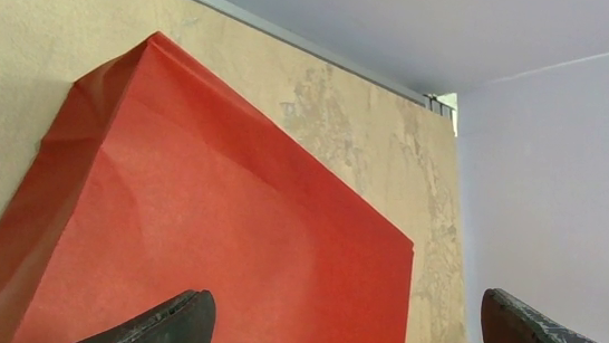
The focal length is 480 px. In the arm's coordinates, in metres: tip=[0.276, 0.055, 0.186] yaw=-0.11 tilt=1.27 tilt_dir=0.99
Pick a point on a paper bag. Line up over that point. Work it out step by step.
Paper bag: pixel (225, 250)
Going straight down, the gripper lands at: (175, 299)
Gap right in the picture ≈ 0.025 m
Gap up in the picture ≈ 0.023 m
Picture right, in the arm's axes = (cos(yaw), sin(yaw)) = (cos(-0.11), sin(-0.11)) = (0.994, -0.110)
Picture up, in the arm's axes = (-sin(yaw), cos(yaw)) = (0.110, 0.994)
Move = gap right × picture right + gap up × picture up = 0.025 × (0.994, -0.110) + 0.023 × (0.110, 0.994) = (0.027, 0.020) m
Target = tip + move = (0.276, 0.055) + (0.027, 0.020) = (0.303, 0.075) m
Distance to move = √(0.027² + 0.020²) = 0.034 m
Lined up already (within 0.02 m)? 0.034 ≥ 0.02, so no
